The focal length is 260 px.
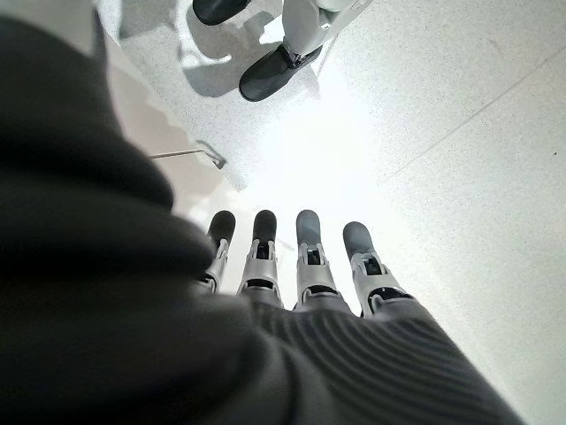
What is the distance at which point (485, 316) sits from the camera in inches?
26.70

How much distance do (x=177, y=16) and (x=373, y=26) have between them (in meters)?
0.37

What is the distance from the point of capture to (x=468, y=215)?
2.004 ft

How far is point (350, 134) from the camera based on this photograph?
555 mm

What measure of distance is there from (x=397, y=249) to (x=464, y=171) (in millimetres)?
223

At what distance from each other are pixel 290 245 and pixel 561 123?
65.4cm

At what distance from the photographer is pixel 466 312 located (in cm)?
67.4

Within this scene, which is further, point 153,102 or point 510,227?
point 510,227

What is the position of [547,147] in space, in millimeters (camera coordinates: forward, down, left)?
(572, -151, -641)

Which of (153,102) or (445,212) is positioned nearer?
(153,102)

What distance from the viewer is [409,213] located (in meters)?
0.60

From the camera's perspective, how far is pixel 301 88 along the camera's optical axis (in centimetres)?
53.0

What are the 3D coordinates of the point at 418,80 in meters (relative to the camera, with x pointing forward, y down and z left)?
(0.531, -0.272, -0.319)

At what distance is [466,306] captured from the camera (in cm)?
67.1

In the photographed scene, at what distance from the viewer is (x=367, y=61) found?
520 mm

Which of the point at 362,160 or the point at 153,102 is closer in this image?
the point at 153,102

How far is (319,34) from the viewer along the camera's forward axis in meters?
0.32

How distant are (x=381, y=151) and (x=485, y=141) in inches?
8.99

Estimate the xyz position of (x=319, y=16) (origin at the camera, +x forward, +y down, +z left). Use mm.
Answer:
(281, -212, -63)

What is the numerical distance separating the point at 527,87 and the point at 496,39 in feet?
0.41

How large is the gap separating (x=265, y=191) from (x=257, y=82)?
21.5cm
